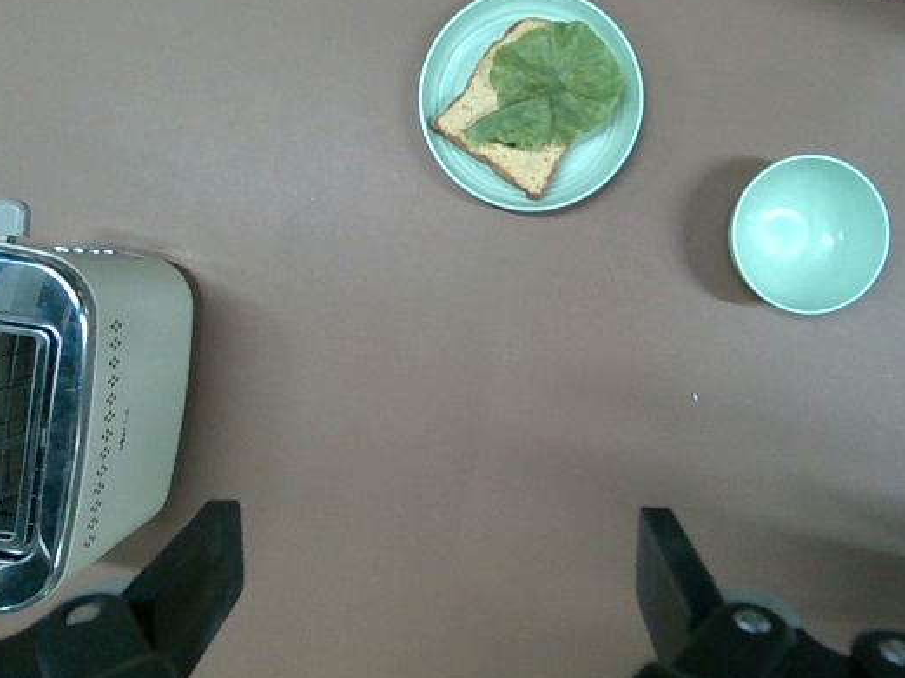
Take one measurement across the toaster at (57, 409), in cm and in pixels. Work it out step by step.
True size ≈ 23.2 cm
Edge pixels: (57, 247), (57, 584)
Apparent size = 584 - 247 = 337 px
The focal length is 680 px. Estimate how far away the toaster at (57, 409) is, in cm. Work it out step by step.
Distance from the camera = focal length × true size / apparent size = 680 × 23.2 / 337 = 46.8 cm
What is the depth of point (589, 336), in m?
0.623
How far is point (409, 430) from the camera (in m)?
0.626
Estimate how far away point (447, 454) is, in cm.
62.6
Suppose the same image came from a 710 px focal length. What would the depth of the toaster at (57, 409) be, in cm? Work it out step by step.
Distance from the camera = focal length × true size / apparent size = 710 × 23.2 / 337 = 48.9 cm
